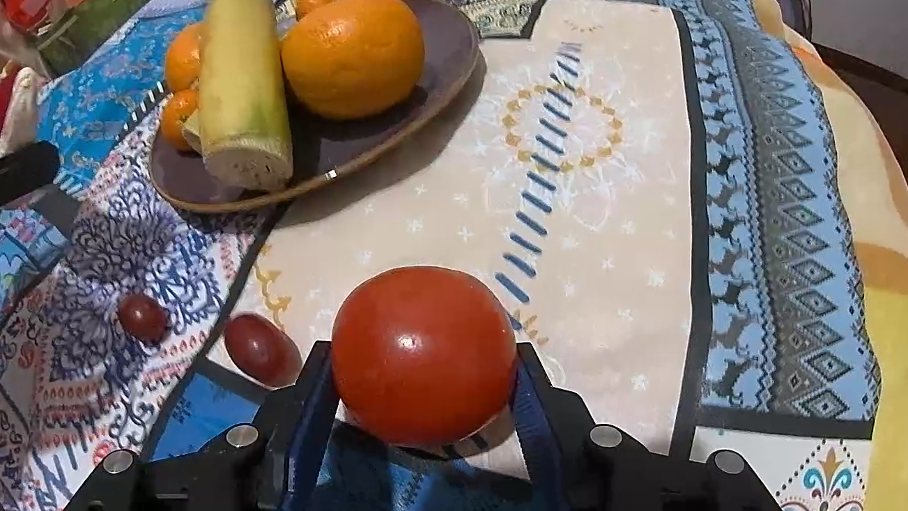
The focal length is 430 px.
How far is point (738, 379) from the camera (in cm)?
10.6
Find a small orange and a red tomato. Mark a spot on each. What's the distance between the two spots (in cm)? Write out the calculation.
Small orange: at (182, 104), depth ~ 19.7 cm
Red tomato: at (422, 340), depth ~ 9.6 cm
Gap across the image ~ 16.1 cm
Depth gap = 19.7 - 9.6 = 10.1 cm
Distance = sqrt(gap across the image**2 + depth gap**2) = sqrt(16.1**2 + 10.1**2) = 19.0 cm
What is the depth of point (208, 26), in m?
0.162
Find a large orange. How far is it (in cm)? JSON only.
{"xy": [352, 56], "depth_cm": 15.9}
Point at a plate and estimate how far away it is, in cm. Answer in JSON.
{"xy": [329, 151], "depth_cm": 18.7}
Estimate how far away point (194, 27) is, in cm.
21.2
